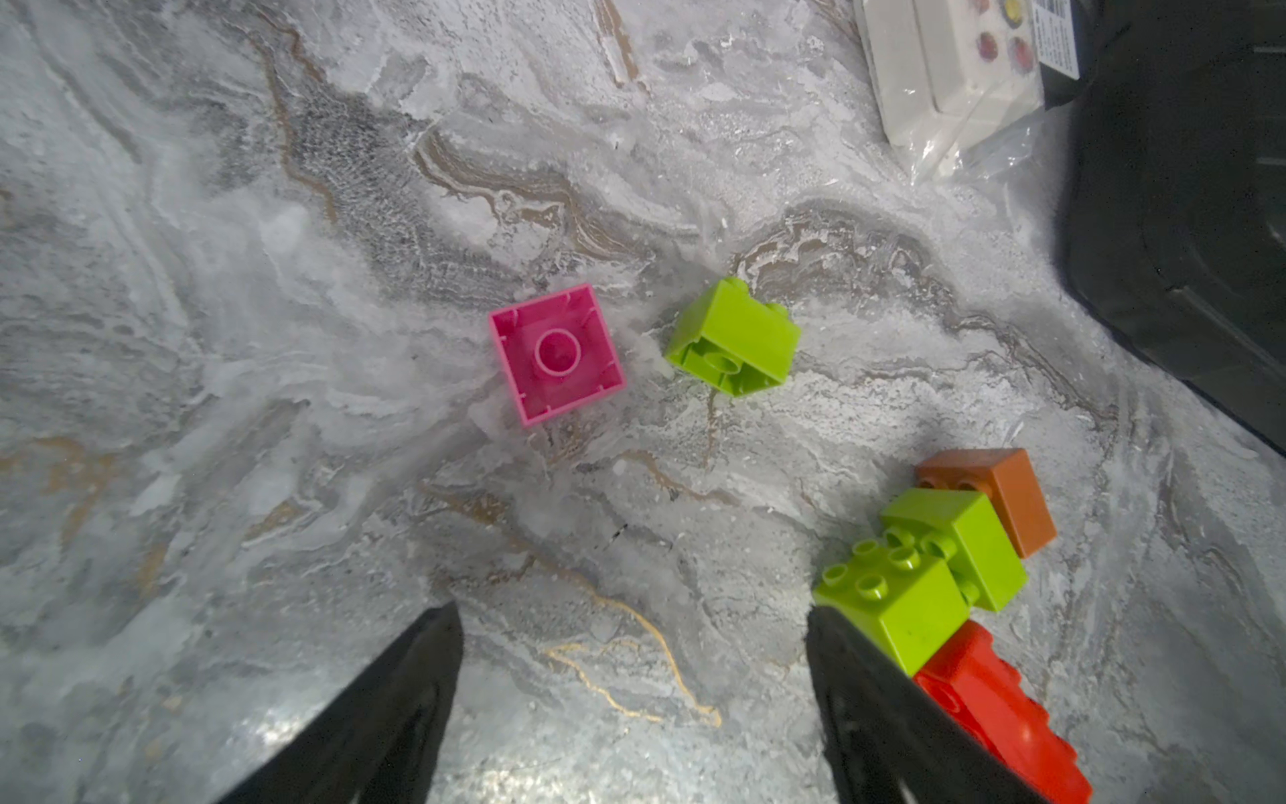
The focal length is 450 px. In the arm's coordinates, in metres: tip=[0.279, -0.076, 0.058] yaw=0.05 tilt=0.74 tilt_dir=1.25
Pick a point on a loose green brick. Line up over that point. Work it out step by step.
Loose green brick: pixel (733, 336)
Spot straight below the gripper: (584, 585)
Offset right in the picture: about 0.039 m
Offset up in the picture: about 0.070 m
Picture right, in the arm's axes = (cos(yaw), sin(yaw)) = (cos(0.05), sin(0.05)) = (0.999, 0.050)
Picture up, in the arm's axes = (-sin(yaw), cos(yaw)) = (-0.050, 0.999)
Move = offset right * picture right + offset up * picture up = 0.039 * (0.999, 0.050) + 0.070 * (-0.050, 0.999) = (0.035, 0.072) m
Target = tip + move = (0.279, -0.076) + (0.035, 0.072) = (0.314, -0.004) m
Length of the move = sqrt(0.035^2 + 0.072^2) = 0.080 m
Lined up before moving (within 0.02 m)? 0.080 >= 0.02, so no
